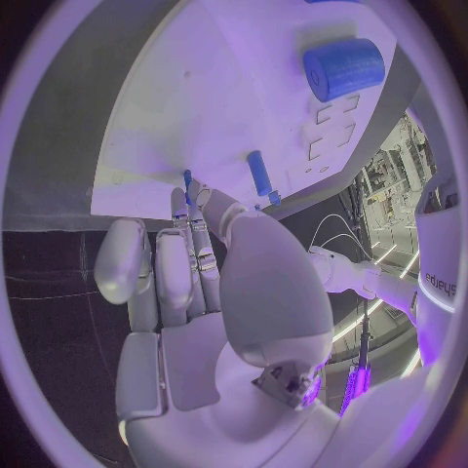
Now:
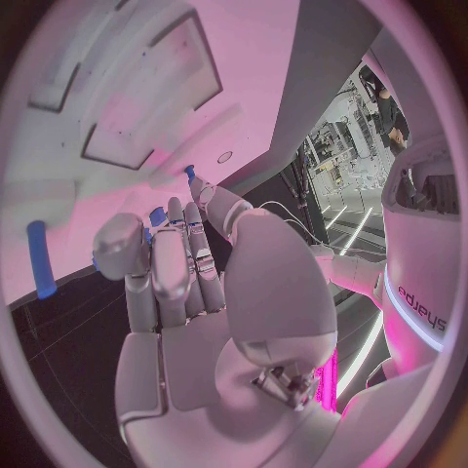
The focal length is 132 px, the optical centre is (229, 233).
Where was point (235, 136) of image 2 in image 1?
[332, 159]
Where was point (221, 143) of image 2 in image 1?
[325, 161]
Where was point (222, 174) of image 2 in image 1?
[312, 181]
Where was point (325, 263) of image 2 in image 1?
[372, 277]
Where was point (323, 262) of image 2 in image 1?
[370, 275]
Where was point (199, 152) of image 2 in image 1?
[316, 163]
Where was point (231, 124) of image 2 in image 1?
[334, 152]
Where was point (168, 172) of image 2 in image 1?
[300, 168]
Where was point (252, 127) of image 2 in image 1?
[340, 155]
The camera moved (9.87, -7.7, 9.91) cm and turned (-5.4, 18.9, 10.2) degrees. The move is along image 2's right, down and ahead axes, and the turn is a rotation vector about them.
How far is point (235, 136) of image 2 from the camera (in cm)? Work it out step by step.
Same point in image 1: (332, 159)
Lens distortion: too large to triangulate
Depth by eye ≈ 13.7 cm
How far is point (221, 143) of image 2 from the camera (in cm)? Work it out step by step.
Same point in image 1: (325, 161)
Lens distortion: too large to triangulate
Depth by eye ≈ 13.4 cm
